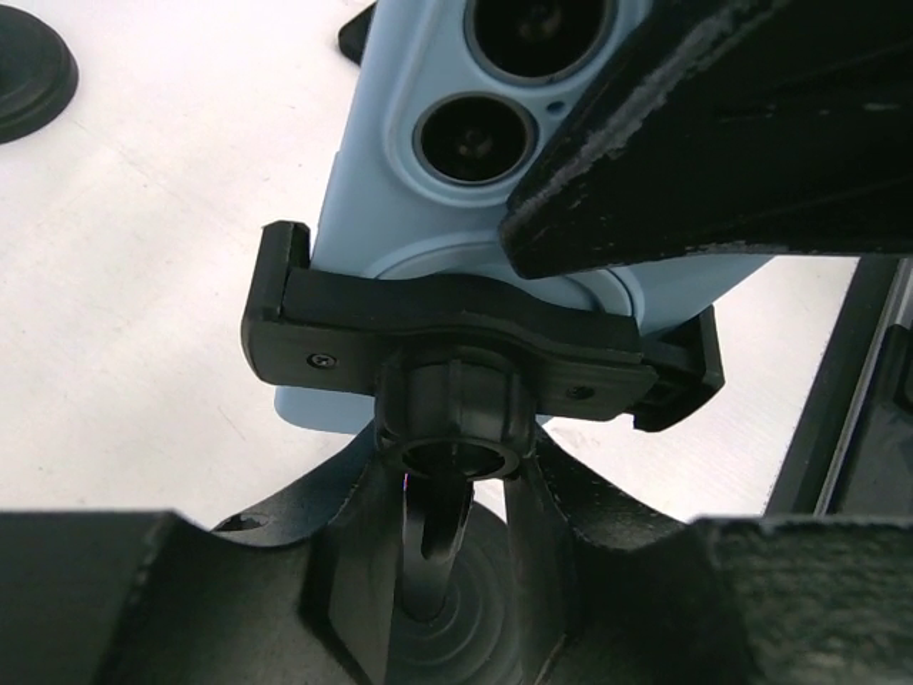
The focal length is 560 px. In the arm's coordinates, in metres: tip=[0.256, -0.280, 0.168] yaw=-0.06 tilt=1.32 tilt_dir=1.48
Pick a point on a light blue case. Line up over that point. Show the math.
Light blue case: pixel (394, 221)
Where the gripper would land: (453, 416)
Gap right in the picture: about -0.019 m
Gap up in the picture: about 0.010 m
Picture right, in the arm's axes = (cos(yaw), sin(yaw)) = (cos(-0.06), sin(-0.06)) = (0.998, -0.060)
Picture up, in the arm's axes = (-sin(yaw), cos(yaw)) = (0.060, 0.998)
Move = gap right * picture right + gap up * picture up = -0.019 * (0.998, -0.060) + 0.010 * (0.060, 0.998) = (-0.018, 0.011) m
Goal = tip + move = (0.256, -0.280) + (-0.018, 0.011) = (0.238, -0.269) m
Length of the move = sqrt((-0.018)^2 + 0.011^2) = 0.021 m
Lined up before the move (within 0.02 m)? 0.021 >= 0.02, so no
